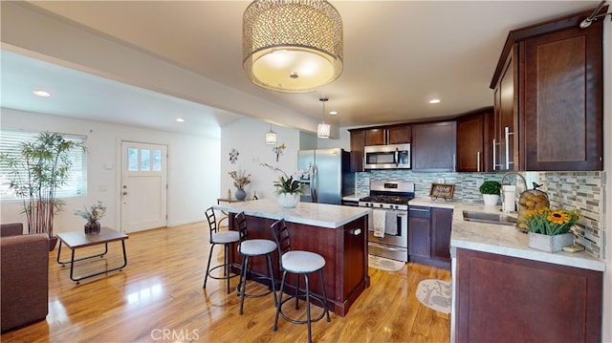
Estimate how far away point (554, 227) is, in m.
1.46
